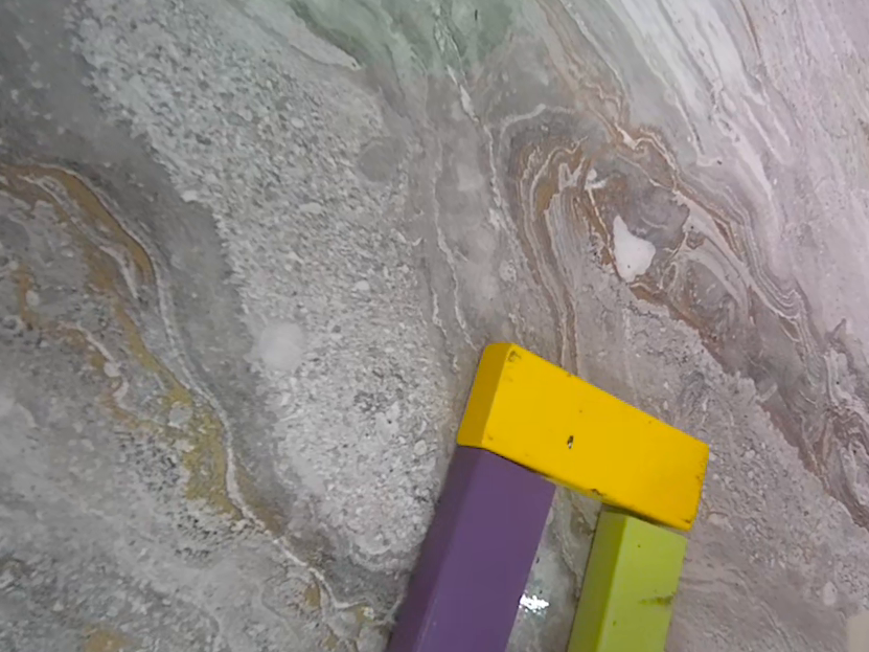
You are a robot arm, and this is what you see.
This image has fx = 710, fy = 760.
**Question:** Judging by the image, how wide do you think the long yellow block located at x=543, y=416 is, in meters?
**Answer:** About 0.030 m, judging by the image.

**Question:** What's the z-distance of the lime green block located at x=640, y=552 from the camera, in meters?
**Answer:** Somewhere near 0.230 m.

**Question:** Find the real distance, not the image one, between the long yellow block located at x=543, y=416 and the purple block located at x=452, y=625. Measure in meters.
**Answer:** It's about 0.061 m.

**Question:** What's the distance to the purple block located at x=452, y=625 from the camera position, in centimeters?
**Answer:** The depth is 19.0 cm.

